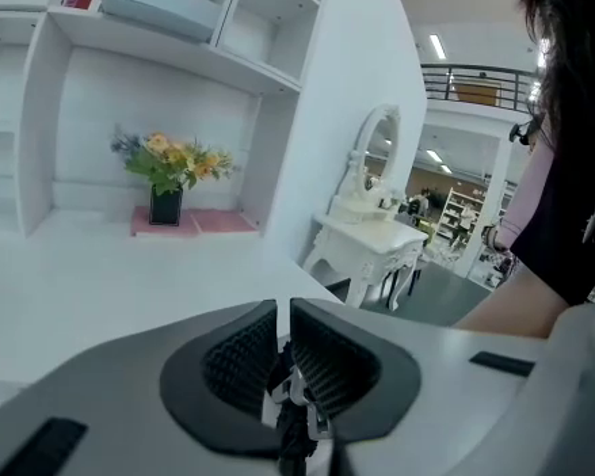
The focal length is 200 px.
> Pick the farther one: pixel column 100, row 86 or pixel column 437, row 84.
pixel column 437, row 84
> Pick the farther one: pixel column 335, row 235 or pixel column 155, row 248.
pixel column 335, row 235
> Pick the farther one: pixel column 229, row 162 or pixel column 247, row 225.
pixel column 247, row 225
